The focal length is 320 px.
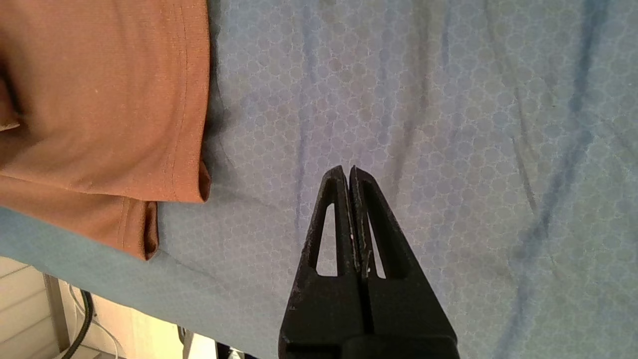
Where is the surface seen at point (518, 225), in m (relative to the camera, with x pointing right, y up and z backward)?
(0.098, -0.023, -0.157)

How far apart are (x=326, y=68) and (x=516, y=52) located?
0.089m

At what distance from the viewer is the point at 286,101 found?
0.184m

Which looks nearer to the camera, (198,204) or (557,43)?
(557,43)

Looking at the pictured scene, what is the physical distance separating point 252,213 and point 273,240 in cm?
2.2

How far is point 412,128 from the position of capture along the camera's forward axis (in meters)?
0.162

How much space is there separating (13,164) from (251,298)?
0.700 feet

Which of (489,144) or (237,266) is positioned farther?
(237,266)

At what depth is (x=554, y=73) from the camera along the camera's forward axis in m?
0.137

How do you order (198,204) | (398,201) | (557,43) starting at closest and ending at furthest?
(557,43)
(398,201)
(198,204)

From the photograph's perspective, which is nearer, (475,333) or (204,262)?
(475,333)

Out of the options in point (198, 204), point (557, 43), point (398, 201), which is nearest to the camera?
point (557, 43)

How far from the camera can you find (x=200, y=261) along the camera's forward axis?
24.0 cm

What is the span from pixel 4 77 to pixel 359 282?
314mm

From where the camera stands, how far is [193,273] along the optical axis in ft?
0.799

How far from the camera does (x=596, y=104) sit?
0.135 meters

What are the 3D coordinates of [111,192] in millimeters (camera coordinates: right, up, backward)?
(-142, -9, -217)

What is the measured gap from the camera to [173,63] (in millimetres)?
195

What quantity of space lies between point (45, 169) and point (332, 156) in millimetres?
226

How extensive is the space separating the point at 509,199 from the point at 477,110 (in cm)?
4.6

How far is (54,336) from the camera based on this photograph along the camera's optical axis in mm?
1435

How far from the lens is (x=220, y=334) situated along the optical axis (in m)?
0.263

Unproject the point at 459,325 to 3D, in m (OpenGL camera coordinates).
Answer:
(0.080, -0.083, -0.182)
